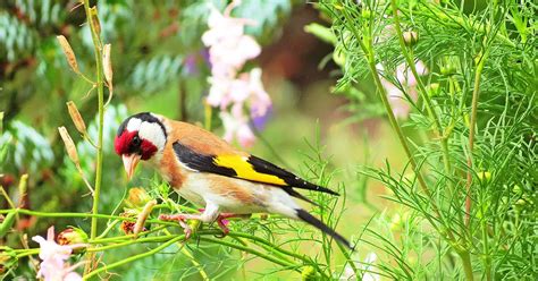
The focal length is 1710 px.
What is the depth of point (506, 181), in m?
0.795
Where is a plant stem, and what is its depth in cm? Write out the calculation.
Location: (472, 135)
Edges: (465, 223), (486, 51)
Apparent span = √((486 − 465)² + (223 − 51)²) = 173 px
Real span ≈ 7.8 cm
Distance = focal length × real span ÷ apparent span = 1710 × 7.8 ÷ 173 = 77.1 cm
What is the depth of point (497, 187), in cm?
79.4
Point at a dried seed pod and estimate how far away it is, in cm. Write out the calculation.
Location: (108, 65)
Edges: (106, 44), (109, 86)
Apparent span = √((109 − 106)² + (86 − 44)²) = 42 px
Real span ≈ 1.9 cm
Distance = focal length × real span ÷ apparent span = 1710 × 1.9 ÷ 42 = 77.4 cm
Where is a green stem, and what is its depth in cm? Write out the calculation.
Location: (393, 120)
Edges: (343, 9), (452, 240)
Apparent span = √((452 − 343)² + (240 − 9)²) = 255 px
Real span ≈ 11.5 cm
Distance = focal length × real span ÷ apparent span = 1710 × 11.5 ÷ 255 = 77.1 cm
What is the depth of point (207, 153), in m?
0.838
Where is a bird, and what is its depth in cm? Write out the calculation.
Location: (215, 173)
Edges: (117, 133), (351, 246)
Apparent span = √((351 − 117)² + (246 − 133)²) = 260 px
Real span ≈ 12.6 cm
Distance = focal length × real span ÷ apparent span = 1710 × 12.6 ÷ 260 = 82.9 cm
